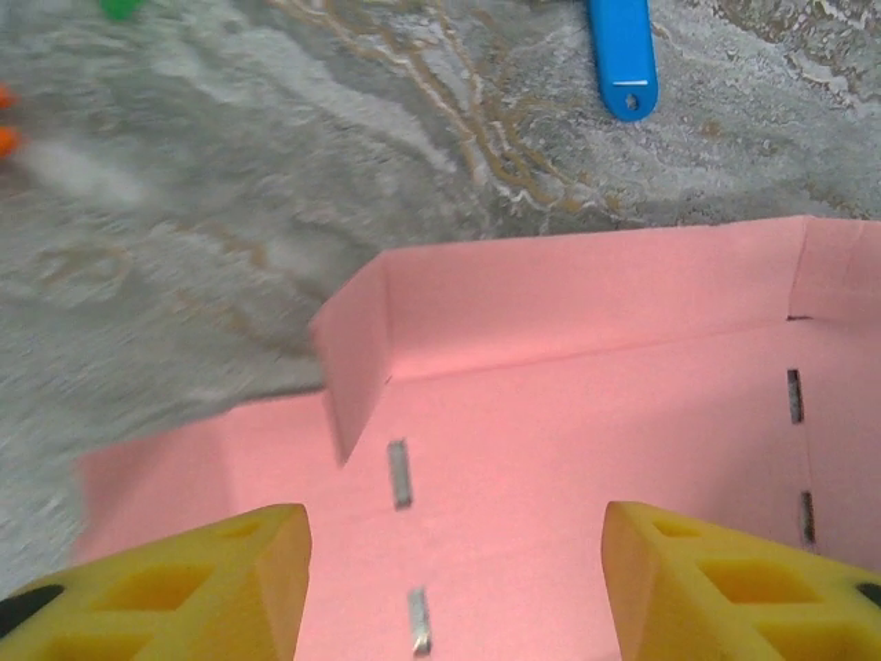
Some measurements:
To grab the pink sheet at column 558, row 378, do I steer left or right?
right
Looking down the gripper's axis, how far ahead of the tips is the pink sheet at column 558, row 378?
8.2 centimeters
